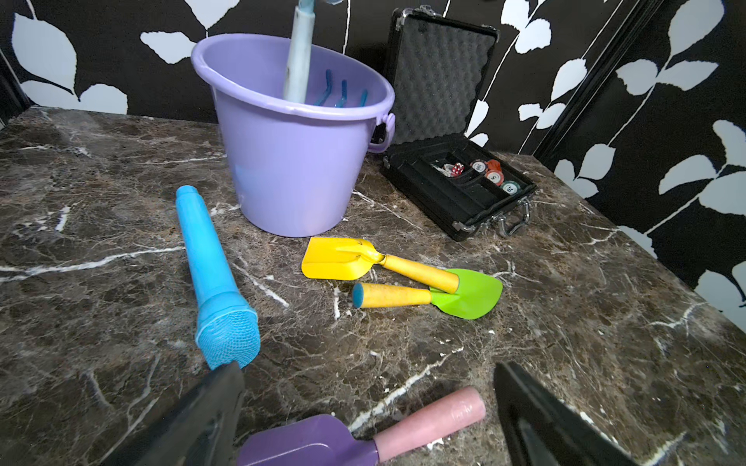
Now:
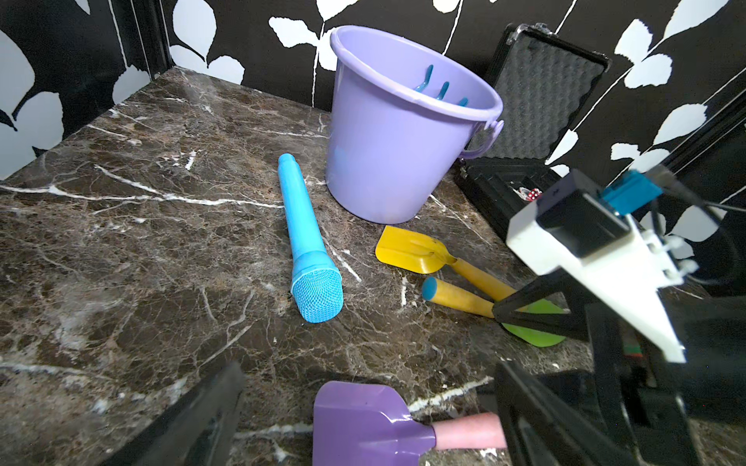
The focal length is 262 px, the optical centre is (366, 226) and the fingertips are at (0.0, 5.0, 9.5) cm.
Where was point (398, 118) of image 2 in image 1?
[286, 131]
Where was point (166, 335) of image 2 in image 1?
[42, 447]
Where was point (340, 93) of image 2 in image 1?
[221, 113]
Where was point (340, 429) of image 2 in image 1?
out of view
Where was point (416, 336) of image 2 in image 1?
[353, 347]
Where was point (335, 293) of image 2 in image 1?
[244, 336]
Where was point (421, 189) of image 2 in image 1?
[338, 194]
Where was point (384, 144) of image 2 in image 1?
[280, 159]
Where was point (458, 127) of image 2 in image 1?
[353, 128]
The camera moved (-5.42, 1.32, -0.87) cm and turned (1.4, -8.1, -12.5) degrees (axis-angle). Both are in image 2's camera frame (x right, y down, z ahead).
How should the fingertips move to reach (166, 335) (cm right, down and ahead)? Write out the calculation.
Same point in image 1: (42, 447)
Lens distortion: small
Corrected for the turn = (42, 447) rotated by (-1.4, 8.1, 12.5) degrees = (85, 361)
Shift in x = 85 - 166 = -81 px
Pixels from centre = 85 - 366 = -281 px
Depth = (focal length * move right - pixels from centre * move ahead) / shift = (262 * (-5.42) - (-281) * (-0.87)) / (-81) = (-1420.04 - 244.47) / (-81) = -1664.51 / (-81) = 20.5 cm
Right of the camera ~ -15.7 cm
Down from the camera ~ 8.1 cm
Offset = (right, down, depth) - fingertips = (-15.7, 8.1, 20.5) - (0.0, 5.0, 9.5) = (-15.7, 3.1, 11.0) cm
Between the fingers? no
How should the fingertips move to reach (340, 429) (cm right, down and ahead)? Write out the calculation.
Same point in image 1: out of view, so can't triangulate
Depth ~ 19.5 cm
Right of the camera ~ -1.9 cm
Down from the camera ~ 14.2 cm
Offset = (right, down, depth) - fingertips = (-1.9, 14.2, 19.5) - (0.0, 5.0, 9.5) = (-1.9, 9.2, 10.0) cm
Between the fingers? no
